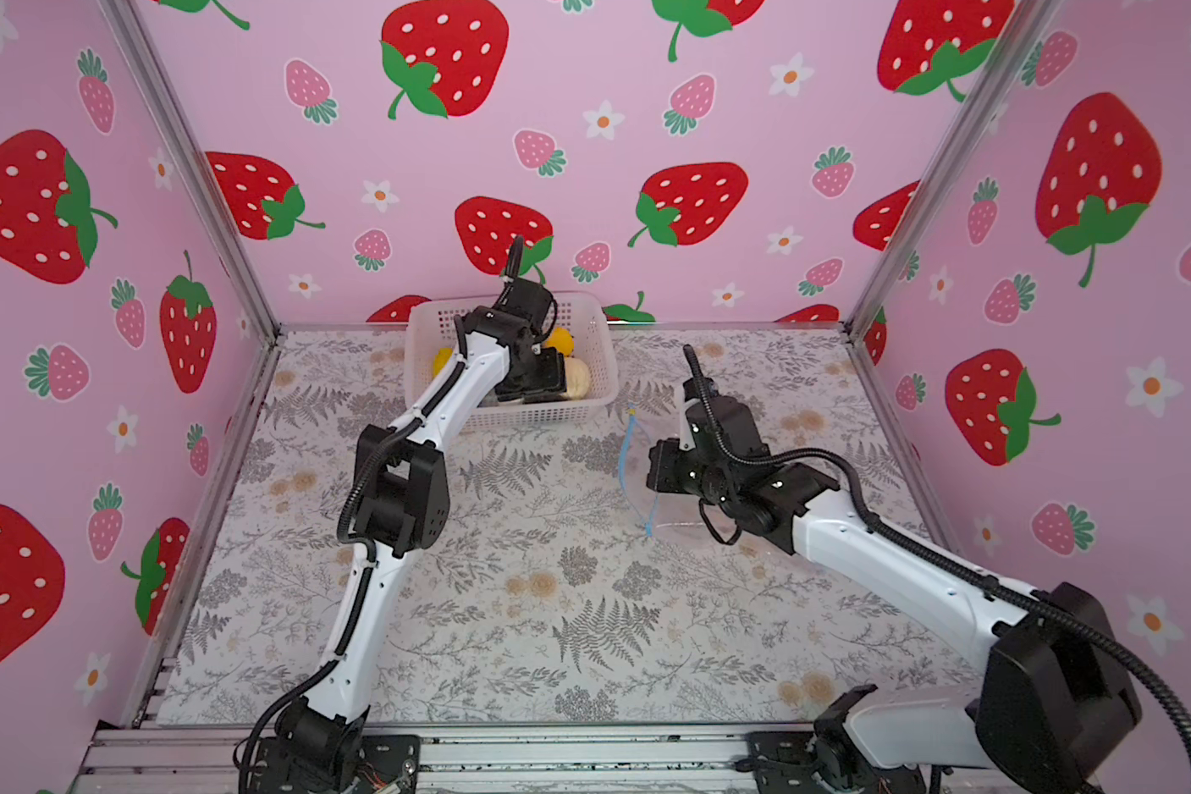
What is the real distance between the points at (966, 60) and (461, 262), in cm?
83.7
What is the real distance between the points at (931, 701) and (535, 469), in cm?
61.6
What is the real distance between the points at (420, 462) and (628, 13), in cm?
67.0
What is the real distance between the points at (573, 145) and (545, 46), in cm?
16.2
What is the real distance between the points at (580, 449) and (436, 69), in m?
0.63
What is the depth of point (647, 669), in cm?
83.4
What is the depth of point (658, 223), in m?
1.10
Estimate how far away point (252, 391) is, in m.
1.21
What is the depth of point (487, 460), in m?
1.05
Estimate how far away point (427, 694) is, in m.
0.82
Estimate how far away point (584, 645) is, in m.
0.85
